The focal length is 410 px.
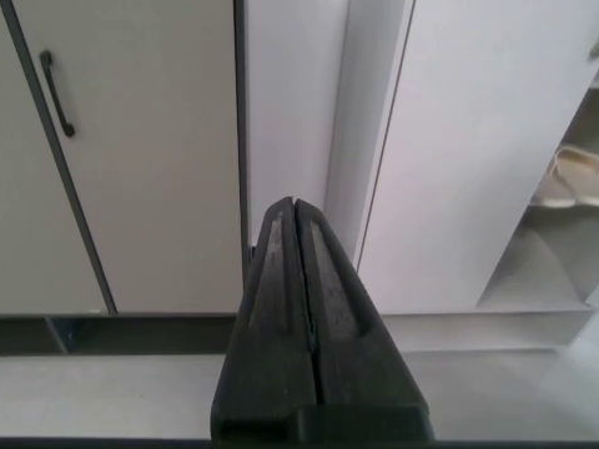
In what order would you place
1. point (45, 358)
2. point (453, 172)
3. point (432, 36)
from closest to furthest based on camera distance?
1. point (432, 36)
2. point (453, 172)
3. point (45, 358)

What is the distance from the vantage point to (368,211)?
1.853 feet

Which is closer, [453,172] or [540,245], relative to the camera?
[453,172]

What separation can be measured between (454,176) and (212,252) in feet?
1.115

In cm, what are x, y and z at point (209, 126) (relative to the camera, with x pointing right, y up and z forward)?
(-10.4, 11.2, 46.1)

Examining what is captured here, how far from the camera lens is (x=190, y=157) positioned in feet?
1.585

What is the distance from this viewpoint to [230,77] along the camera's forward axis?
429 millimetres

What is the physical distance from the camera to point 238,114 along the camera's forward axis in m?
0.460

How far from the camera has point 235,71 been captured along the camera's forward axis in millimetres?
426

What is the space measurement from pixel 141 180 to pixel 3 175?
0.173 meters

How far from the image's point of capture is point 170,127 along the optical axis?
1.503 ft

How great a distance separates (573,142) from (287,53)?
0.541 metres

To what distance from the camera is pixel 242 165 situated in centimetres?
50.0

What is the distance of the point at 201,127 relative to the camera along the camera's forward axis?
461 mm

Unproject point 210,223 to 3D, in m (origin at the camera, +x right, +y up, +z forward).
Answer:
(-0.122, 0.001, 0.549)

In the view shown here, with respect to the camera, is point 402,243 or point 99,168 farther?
point 402,243

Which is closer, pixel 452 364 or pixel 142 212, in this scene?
pixel 142 212

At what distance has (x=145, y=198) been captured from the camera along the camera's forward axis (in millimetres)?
515

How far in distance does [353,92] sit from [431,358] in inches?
20.39

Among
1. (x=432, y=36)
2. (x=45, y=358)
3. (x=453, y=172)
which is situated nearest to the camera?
(x=432, y=36)

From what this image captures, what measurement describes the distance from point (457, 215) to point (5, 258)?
65.0cm

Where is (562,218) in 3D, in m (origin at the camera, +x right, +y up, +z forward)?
(0.485, 0.010, 0.806)

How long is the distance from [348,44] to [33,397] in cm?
78.1
